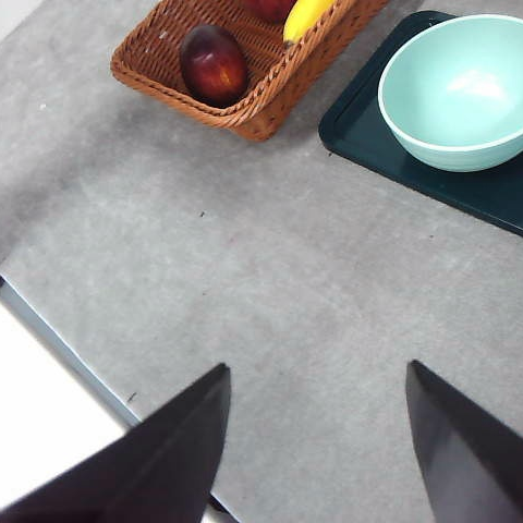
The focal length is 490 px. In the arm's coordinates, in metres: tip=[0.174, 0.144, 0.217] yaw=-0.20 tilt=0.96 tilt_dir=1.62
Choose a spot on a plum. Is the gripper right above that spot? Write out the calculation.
Plum: pixel (213, 64)
Spot straight below the gripper: (430, 481)
Error right in the picture: about -0.136 m
Error up in the picture: about 0.325 m
Picture right, in the arm's axes = (cos(yaw), sin(yaw)) = (cos(-0.20), sin(-0.20)) = (0.980, -0.199)
Picture up, in the arm's axes = (-sin(yaw), cos(yaw)) = (0.199, 0.980)
Move = error right * picture right + error up * picture up = -0.136 * (0.980, -0.199) + 0.325 * (0.199, 0.980) = (-0.069, 0.346) m
Goal = tip + move = (0.174, 0.144) + (-0.069, 0.346) = (0.105, 0.490) m
Length of the move = sqrt((-0.069)^2 + 0.346^2) = 0.353 m
Lined up (within 0.02 m)? 0.353 >= 0.02, so no
